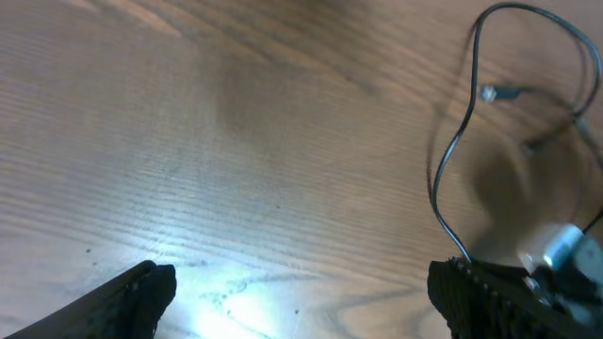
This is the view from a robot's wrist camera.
Input: how far away is the spot at pixel [507, 302] from the spot at pixel [579, 265]
(in m) Number only.
Output: 0.216
Input: Checking: how far is the spot at pixel [579, 265] from my camera right now? (in m) Number only.
Output: 0.217
Input: Say the depth of the spot at pixel [450, 90]. (in m) Number only.
Output: 0.311
Input: Is it more than 0.5m from the camera to the spot at pixel [8, 58]? (yes/no)
Output: no
Input: Quick one: the spot at pixel [507, 302] nearer the lens than the spot at pixel [316, 61]? (yes/no)
Output: yes
Input: Between the spot at pixel [1, 193] and the spot at pixel [499, 149], what's the distance? (in m) Number only.
Output: 0.457
Input: From the camera's point of view, which is nearer: the spot at pixel [1, 193] or the spot at pixel [499, 149]?
Output: spot at pixel [1, 193]
